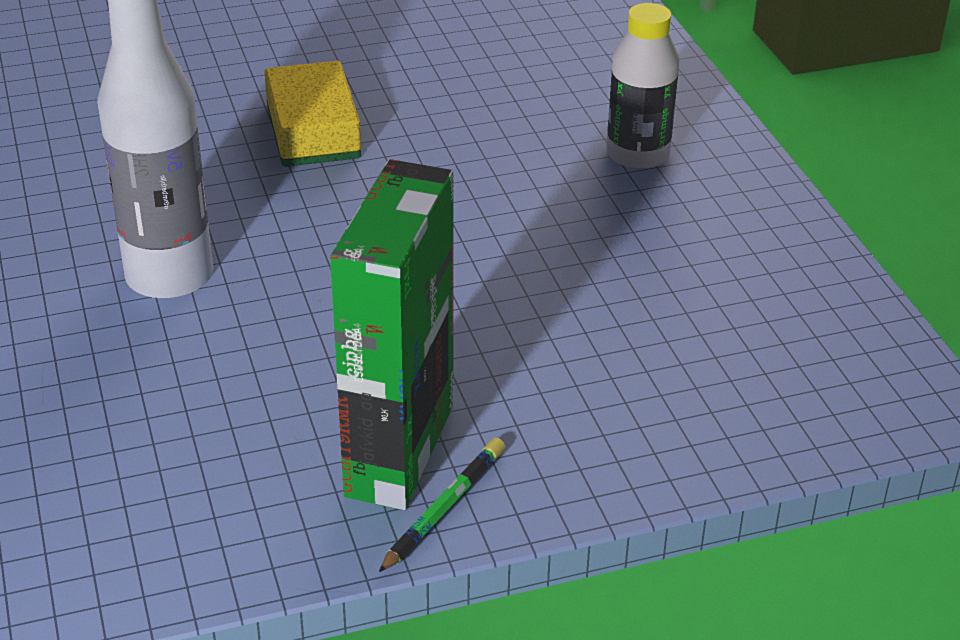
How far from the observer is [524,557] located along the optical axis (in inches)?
36.54

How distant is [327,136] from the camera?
122.0cm

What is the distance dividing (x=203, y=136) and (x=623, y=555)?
1.664ft

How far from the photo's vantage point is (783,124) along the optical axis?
2.705m

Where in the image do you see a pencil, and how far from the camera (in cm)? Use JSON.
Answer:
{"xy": [443, 503], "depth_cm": 94.6}

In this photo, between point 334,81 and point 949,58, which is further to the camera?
point 949,58

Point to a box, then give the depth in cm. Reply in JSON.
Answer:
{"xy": [394, 331], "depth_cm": 87.0}

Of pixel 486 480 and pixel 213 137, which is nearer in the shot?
pixel 486 480

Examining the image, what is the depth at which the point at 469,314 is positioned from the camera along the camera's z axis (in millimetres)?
1096

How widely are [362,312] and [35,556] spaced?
23.8 cm

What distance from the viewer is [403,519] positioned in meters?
0.949

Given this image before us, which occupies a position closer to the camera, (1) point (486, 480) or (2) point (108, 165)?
(1) point (486, 480)

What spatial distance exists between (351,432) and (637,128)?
398mm

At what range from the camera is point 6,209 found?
1.182m

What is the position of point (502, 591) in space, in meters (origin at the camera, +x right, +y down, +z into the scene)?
(0.013, 0.154, 0.938)

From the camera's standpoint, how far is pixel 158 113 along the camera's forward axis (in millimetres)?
1019

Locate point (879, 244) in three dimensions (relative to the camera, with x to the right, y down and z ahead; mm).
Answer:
(593, -112, 2450)

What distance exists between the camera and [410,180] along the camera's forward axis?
2.965ft

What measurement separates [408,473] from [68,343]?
0.876 feet
